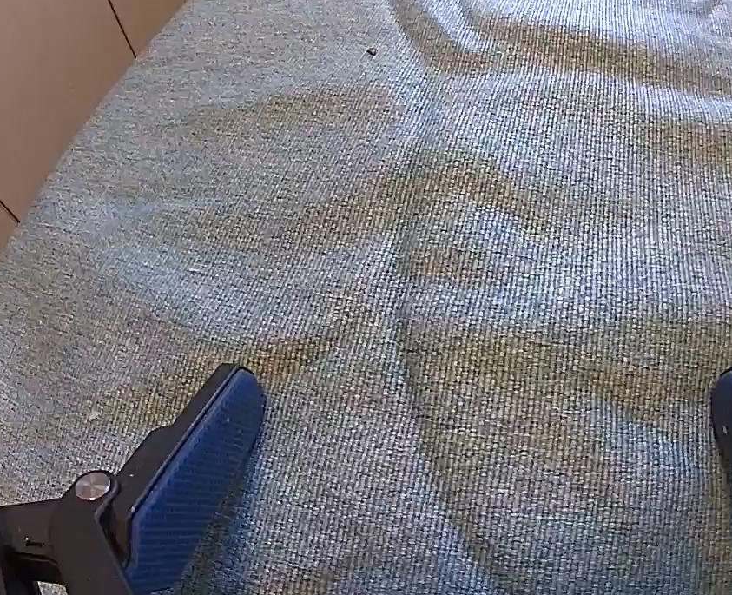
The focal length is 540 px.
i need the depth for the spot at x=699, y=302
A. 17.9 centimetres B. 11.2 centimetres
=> B
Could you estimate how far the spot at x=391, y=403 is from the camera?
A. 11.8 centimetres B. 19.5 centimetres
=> A
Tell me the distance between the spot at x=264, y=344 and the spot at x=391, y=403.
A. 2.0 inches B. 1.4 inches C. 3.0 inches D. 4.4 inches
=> B
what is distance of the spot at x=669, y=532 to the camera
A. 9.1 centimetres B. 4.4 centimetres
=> A
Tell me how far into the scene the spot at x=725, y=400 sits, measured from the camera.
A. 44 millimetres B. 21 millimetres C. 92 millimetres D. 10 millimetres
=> C
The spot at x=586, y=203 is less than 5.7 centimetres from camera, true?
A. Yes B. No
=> B
